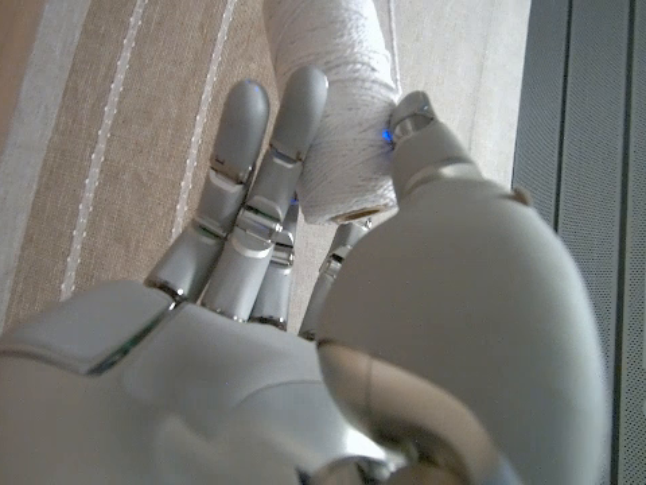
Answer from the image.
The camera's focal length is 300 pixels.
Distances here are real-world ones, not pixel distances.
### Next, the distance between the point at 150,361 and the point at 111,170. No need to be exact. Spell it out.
three hundred eighty-two millimetres

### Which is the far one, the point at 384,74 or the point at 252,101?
the point at 384,74

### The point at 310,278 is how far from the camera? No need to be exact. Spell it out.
four hundred forty-four millimetres

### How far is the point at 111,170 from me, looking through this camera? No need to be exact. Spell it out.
three hundred forty-two millimetres

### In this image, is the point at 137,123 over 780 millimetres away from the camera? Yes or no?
no

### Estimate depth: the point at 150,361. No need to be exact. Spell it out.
fifty-six millimetres

